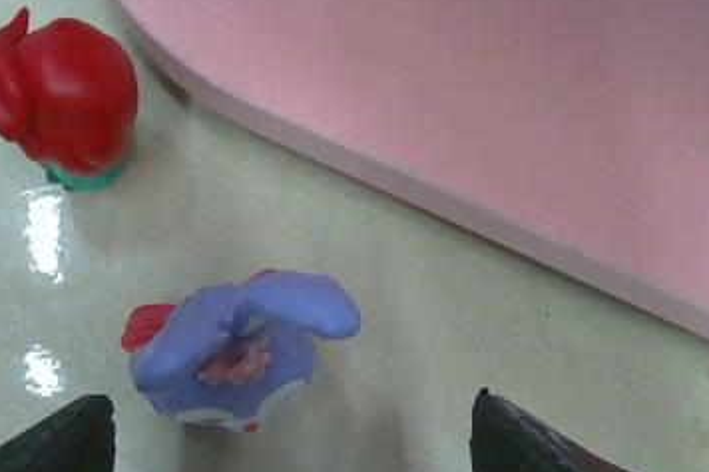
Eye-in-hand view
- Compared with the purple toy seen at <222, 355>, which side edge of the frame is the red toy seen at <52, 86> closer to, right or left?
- Left.
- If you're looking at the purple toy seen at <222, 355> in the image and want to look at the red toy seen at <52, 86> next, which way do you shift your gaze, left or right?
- Left.
